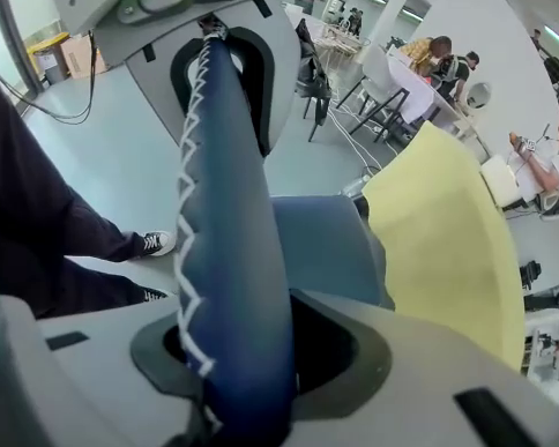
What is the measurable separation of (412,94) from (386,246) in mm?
1499

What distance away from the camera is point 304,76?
2.432 ft

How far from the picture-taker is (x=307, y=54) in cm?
67.4

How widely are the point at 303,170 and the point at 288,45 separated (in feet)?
3.92

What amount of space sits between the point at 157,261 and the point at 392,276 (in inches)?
41.17

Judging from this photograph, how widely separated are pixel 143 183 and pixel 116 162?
1.016 feet

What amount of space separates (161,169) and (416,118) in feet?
6.76

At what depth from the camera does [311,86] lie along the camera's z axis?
79.1 centimetres

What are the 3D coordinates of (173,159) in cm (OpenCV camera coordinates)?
(-66.9, -39.4, 94.0)

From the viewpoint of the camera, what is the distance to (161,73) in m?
0.08

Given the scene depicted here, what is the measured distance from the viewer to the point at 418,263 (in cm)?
53.4

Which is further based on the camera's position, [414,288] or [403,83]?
[403,83]

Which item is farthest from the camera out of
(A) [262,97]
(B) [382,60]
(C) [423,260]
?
(B) [382,60]

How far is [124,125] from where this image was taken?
2.992ft

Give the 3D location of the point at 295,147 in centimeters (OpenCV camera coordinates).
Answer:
(13.1, -60.4, 130.2)

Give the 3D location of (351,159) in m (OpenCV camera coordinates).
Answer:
(0.646, -0.548, 1.424)

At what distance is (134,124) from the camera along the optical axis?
3.086 feet

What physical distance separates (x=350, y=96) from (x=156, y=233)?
2.67 meters

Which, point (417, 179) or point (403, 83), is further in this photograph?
point (403, 83)

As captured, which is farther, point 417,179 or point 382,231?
point 382,231

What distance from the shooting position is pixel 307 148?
1333 millimetres

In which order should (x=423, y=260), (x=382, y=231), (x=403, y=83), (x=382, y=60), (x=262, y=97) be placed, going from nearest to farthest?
(x=262, y=97), (x=423, y=260), (x=382, y=231), (x=382, y=60), (x=403, y=83)

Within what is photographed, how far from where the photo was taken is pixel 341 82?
2.06 metres
